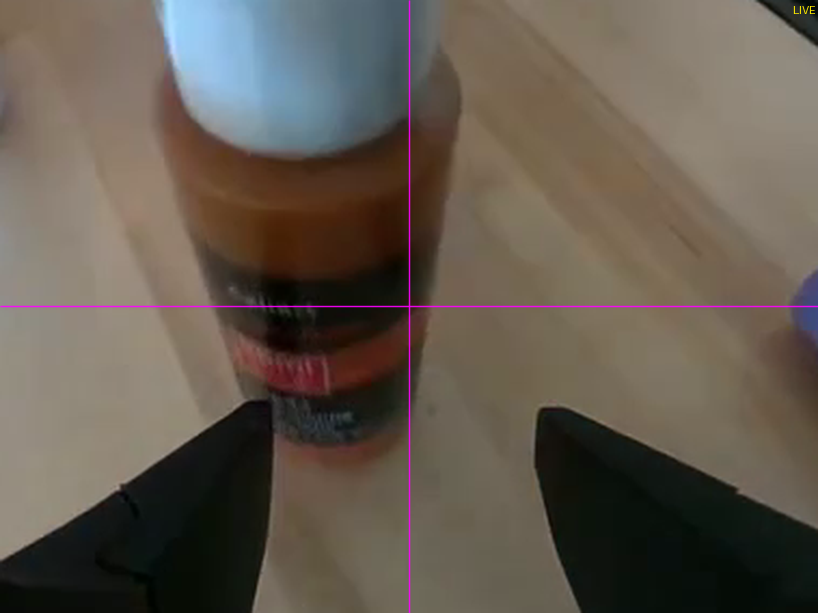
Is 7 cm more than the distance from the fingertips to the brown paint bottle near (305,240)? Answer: yes
